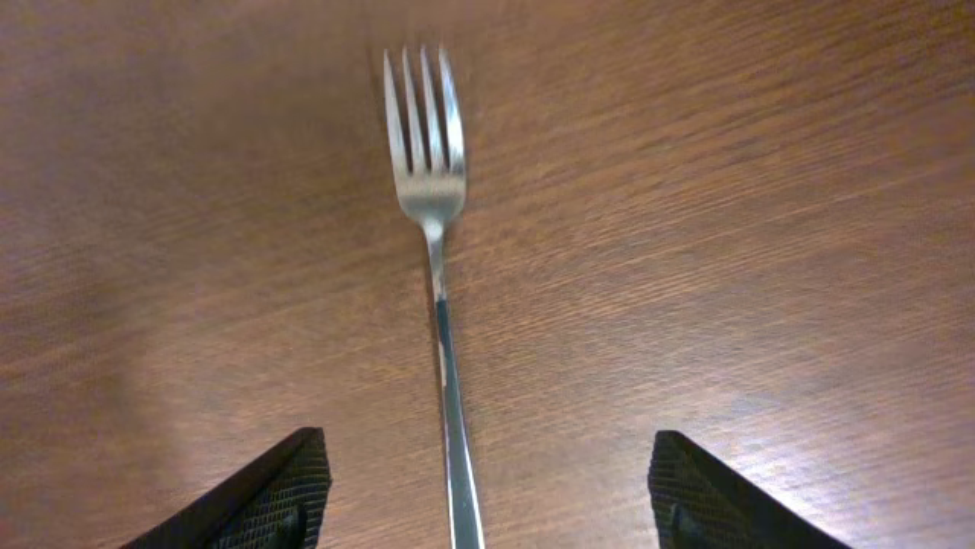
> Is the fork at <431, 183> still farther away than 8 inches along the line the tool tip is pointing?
No.
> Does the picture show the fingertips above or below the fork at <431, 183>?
Below.
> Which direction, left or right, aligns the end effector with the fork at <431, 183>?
left
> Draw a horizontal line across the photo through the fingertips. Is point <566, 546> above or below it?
Below.
